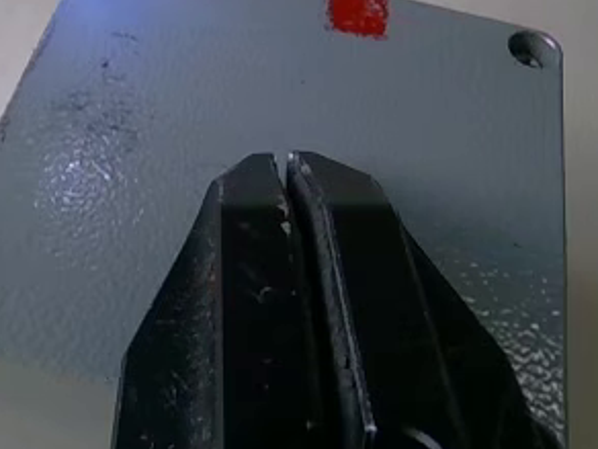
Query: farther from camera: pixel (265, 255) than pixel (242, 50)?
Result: no
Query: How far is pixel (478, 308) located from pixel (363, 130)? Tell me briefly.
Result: Around 3.1 cm, point to point.
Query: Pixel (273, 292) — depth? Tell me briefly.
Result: That's 7.3 cm.
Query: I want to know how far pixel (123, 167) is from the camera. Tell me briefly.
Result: Its depth is about 10.6 cm.
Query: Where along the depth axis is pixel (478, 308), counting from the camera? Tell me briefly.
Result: About 9.9 cm from the camera.
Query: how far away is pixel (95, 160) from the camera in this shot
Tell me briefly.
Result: I'd estimate 10.6 cm.
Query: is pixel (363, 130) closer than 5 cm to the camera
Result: no
